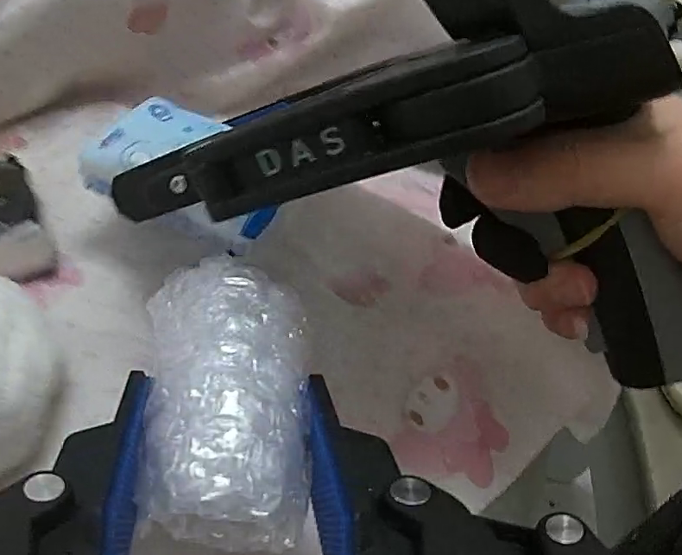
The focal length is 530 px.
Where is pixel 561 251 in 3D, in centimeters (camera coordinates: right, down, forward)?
(6.9, -0.7, 15.6)

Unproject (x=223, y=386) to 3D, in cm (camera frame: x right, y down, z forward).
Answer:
(-2.4, 2.3, 10.7)

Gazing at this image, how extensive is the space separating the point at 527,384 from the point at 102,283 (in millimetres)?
175

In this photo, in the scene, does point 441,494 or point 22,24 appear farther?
point 22,24

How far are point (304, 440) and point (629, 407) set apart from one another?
453 millimetres

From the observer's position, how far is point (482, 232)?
0.555ft

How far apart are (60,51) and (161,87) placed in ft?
0.258

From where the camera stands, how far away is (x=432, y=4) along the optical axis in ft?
0.358

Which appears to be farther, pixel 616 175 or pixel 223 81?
pixel 223 81

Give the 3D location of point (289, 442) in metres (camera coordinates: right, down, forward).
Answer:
(-0.009, 0.033, 0.104)

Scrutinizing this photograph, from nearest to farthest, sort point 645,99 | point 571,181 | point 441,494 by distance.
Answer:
point 441,494 < point 645,99 < point 571,181

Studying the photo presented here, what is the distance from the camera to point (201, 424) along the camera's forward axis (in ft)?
0.325

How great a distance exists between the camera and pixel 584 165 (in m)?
0.121

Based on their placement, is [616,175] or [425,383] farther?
[425,383]

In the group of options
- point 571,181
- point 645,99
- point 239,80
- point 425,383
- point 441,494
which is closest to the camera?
point 441,494

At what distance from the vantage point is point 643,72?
9.9 centimetres

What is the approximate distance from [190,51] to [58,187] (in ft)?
0.453

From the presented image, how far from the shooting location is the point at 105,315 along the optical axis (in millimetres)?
164

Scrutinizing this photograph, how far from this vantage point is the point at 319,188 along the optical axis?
115 mm

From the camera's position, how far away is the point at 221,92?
1.058ft

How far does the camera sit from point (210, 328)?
0.117m

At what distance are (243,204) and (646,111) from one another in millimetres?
106

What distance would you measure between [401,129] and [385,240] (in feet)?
0.467
